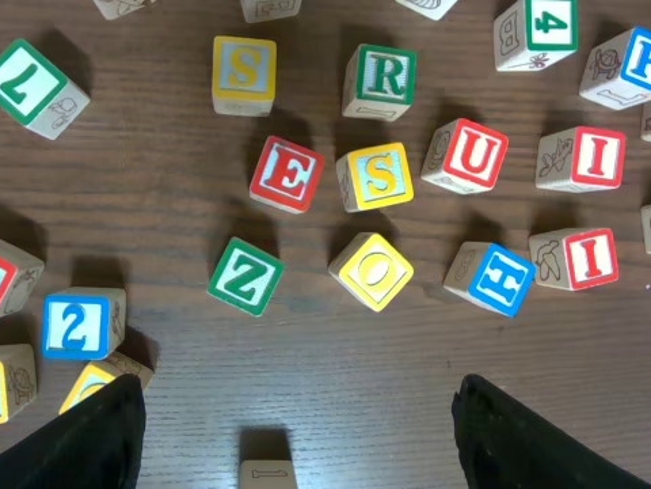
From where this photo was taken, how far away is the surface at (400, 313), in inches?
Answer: 10.2 inches
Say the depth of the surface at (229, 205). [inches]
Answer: 9.4 inches
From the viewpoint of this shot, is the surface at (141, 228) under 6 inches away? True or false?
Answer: False
